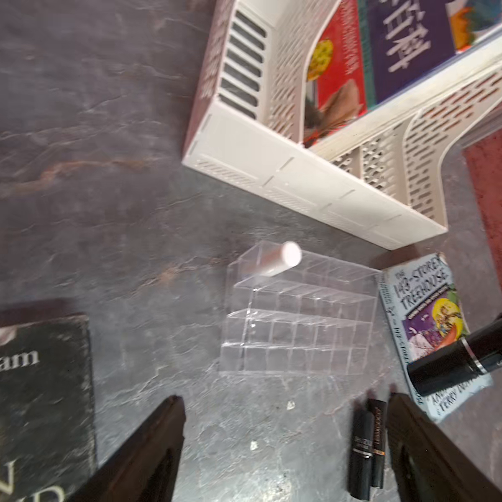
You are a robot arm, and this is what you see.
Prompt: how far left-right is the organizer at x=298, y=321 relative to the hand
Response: 1.4 centimeters to the right

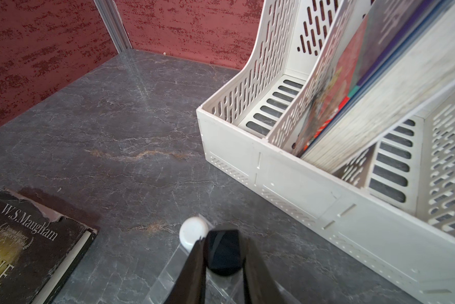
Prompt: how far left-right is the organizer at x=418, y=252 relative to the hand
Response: 13.7 centimeters to the right

